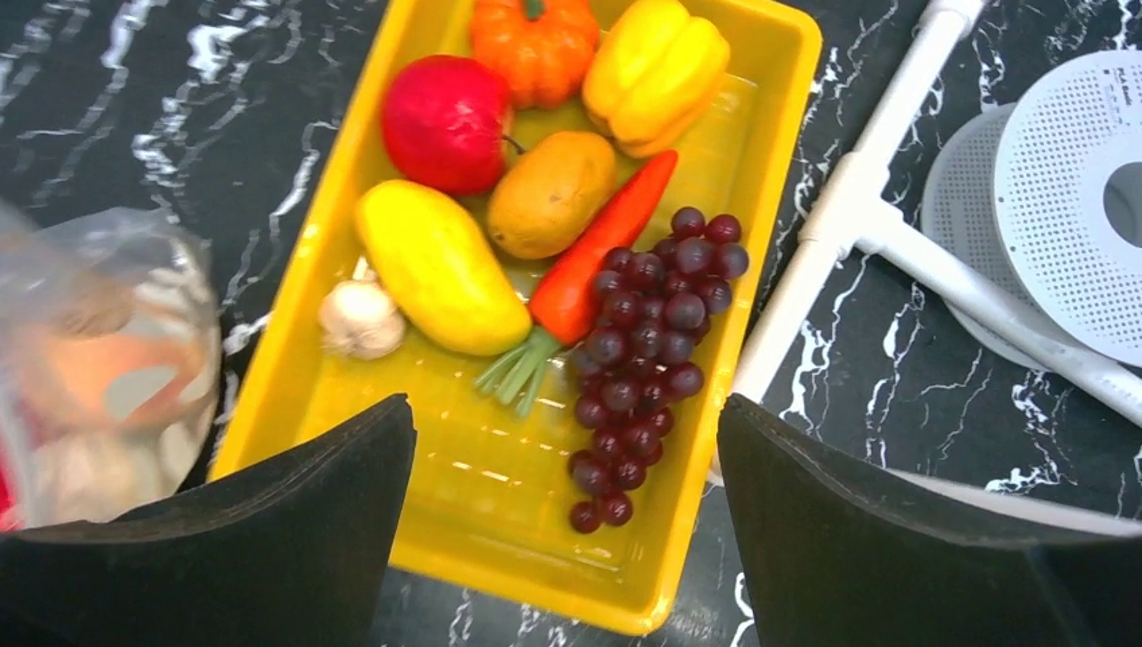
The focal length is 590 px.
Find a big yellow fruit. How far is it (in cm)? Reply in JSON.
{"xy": [430, 252], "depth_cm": 32.1}
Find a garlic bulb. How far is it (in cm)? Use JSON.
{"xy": [362, 322], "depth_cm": 32.5}
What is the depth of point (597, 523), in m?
0.350
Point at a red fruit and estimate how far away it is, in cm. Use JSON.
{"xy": [446, 111], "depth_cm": 31.3}
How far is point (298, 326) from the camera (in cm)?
31.4
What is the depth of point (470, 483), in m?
0.362
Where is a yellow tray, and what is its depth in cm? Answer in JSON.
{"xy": [485, 535], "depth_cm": 35.5}
